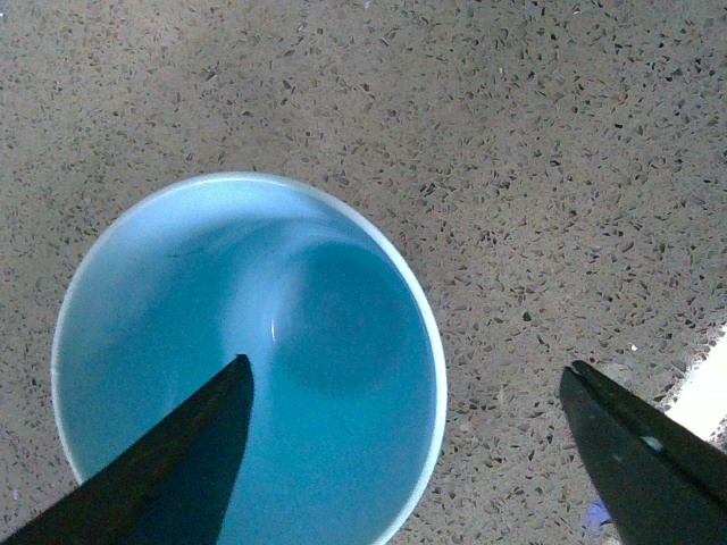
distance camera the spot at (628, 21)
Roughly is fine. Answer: About 144 mm
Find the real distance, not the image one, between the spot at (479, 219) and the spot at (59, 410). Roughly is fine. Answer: About 126 mm
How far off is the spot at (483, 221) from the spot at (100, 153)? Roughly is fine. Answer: About 156 mm
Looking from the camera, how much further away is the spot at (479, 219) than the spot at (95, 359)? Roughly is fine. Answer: About 54 mm
